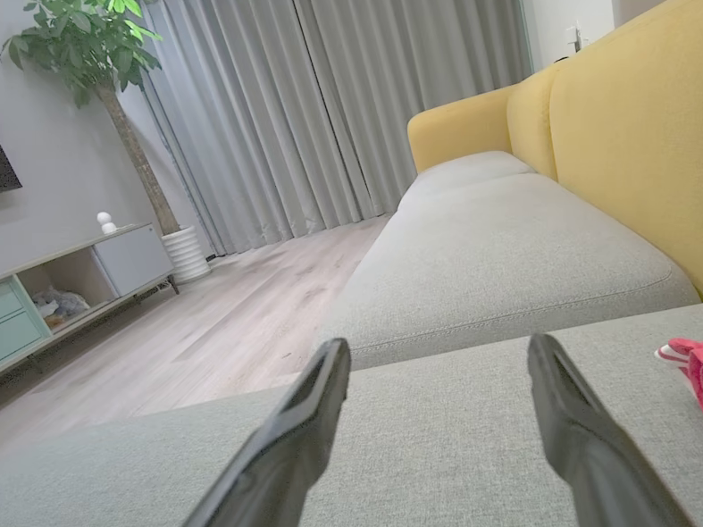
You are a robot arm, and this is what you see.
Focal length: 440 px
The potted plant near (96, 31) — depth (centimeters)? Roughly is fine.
Depth: 293 cm.
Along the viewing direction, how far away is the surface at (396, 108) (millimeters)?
I'd say 3492 mm.
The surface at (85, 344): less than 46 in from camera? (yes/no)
No
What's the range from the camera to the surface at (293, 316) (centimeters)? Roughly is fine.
It's about 190 cm away.
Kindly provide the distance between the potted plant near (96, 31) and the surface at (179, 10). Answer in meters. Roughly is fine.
I'd say 0.89 m.
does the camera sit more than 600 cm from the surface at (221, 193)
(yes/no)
No
